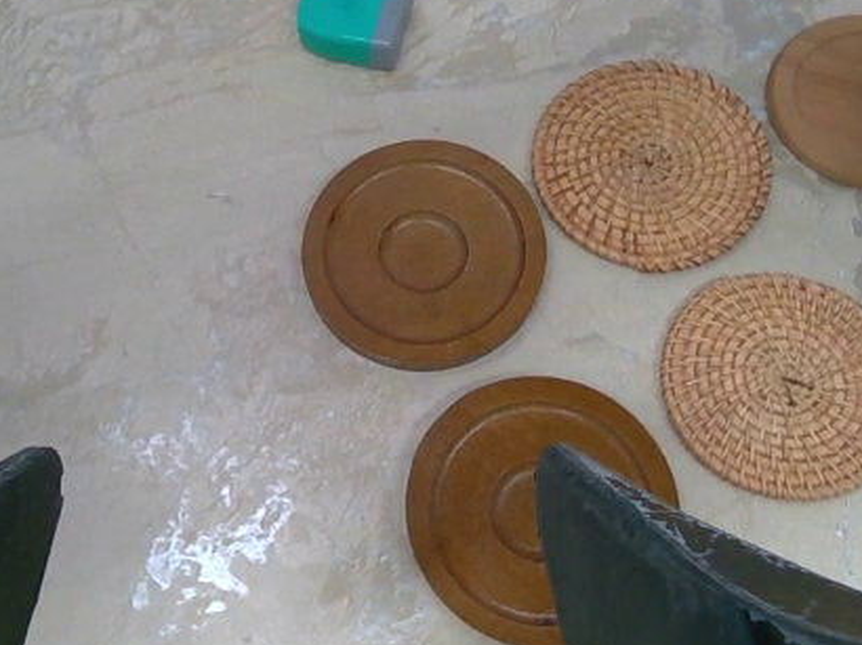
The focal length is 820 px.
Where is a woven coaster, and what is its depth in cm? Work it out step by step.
Position in the image: (650, 154)
Edges: (538, 126), (766, 202)
Span in pixels = √((766 − 538)² + (202 − 126)²) = 240 px
Actual span ≈ 10.7 cm
Depth = focal length × actual span ÷ span in pixels = 820 × 10.7 ÷ 240 = 36.6 cm
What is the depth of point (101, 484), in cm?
36.1
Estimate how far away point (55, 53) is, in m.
0.43
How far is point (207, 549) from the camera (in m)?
0.35
